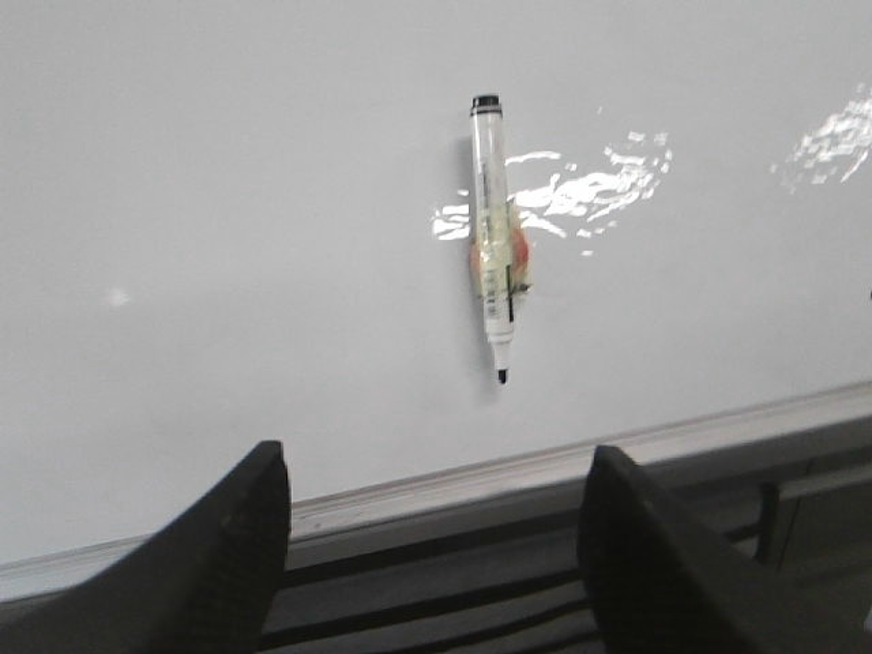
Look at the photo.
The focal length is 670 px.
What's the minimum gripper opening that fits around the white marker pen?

The white marker pen: about 1.8 centimetres.

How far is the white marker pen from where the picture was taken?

Its depth is about 32.0 centimetres.

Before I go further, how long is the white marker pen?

Estimated 13.8 centimetres.

